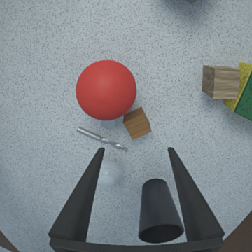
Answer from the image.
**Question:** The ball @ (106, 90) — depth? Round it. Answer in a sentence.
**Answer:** The ball @ (106, 90) sits 15 centimeters from the camera.

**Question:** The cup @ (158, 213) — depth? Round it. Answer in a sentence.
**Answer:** The cup @ (158, 213) sits 20 centimeters from the camera.

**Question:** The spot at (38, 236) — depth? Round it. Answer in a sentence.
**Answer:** The spot at (38, 236) sits 42 centimeters from the camera.

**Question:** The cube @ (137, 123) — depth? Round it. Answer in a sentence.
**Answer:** The cube @ (137, 123) sits 20 centimeters from the camera.

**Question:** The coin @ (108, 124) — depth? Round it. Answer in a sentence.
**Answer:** The coin @ (108, 124) sits 23 centimeters from the camera.

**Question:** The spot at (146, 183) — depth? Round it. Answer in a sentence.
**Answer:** The spot at (146, 183) sits 27 centimeters from the camera.

